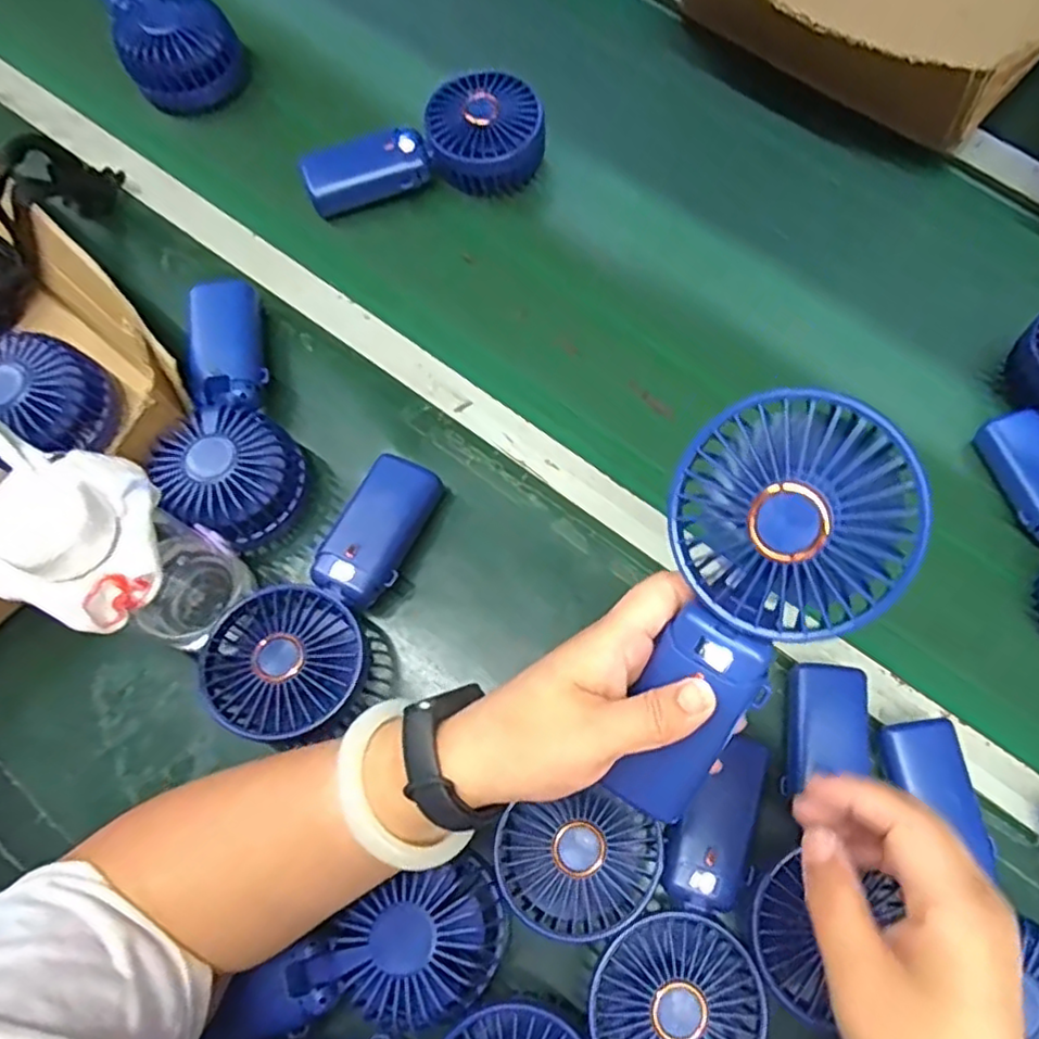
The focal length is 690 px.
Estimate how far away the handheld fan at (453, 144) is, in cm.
53.4
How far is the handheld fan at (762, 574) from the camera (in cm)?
27.2
